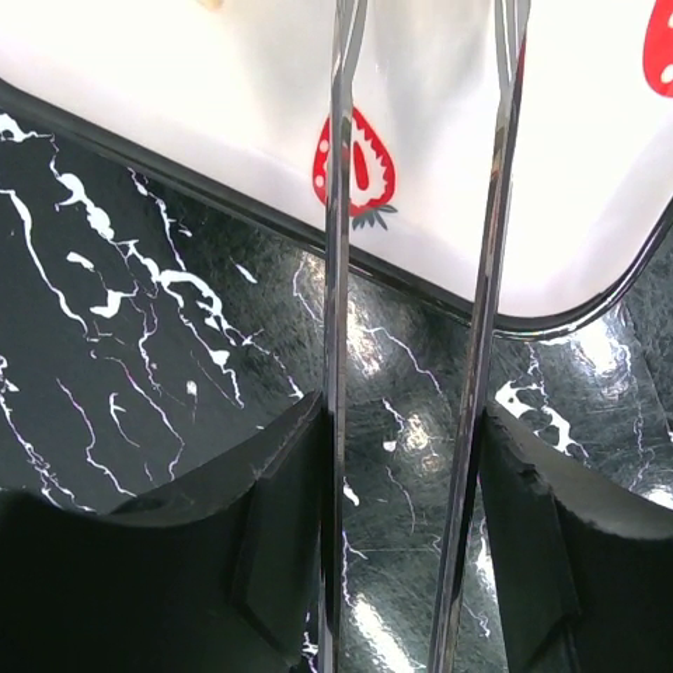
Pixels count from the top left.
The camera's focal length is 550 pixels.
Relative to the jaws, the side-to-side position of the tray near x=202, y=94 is 7 cm to the left.
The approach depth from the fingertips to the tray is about 11 cm.
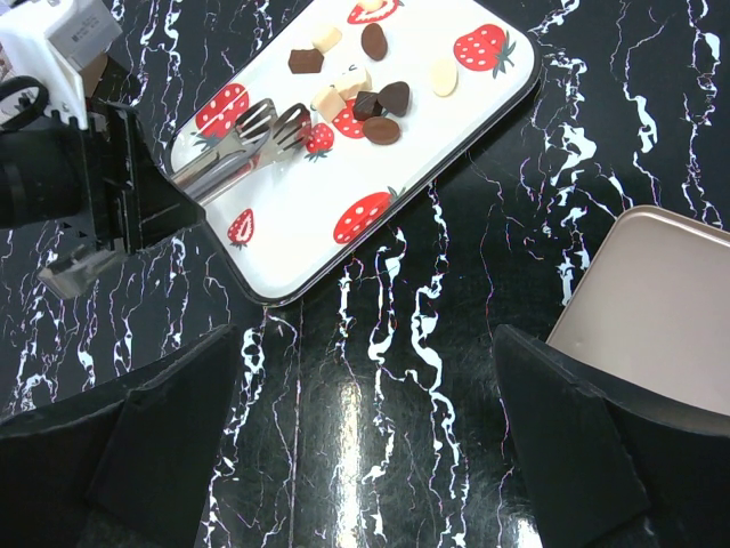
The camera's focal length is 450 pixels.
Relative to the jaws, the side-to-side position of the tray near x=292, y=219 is 7 cm to the left.
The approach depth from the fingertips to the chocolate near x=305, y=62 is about 41 cm.
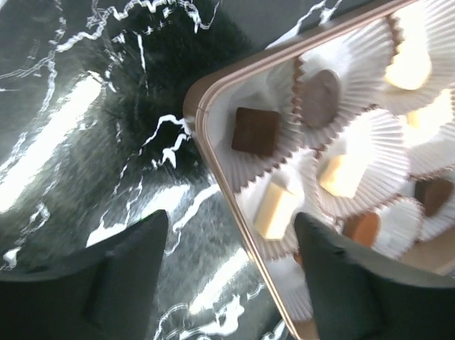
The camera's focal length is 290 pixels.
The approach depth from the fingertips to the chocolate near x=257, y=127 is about 7 cm.
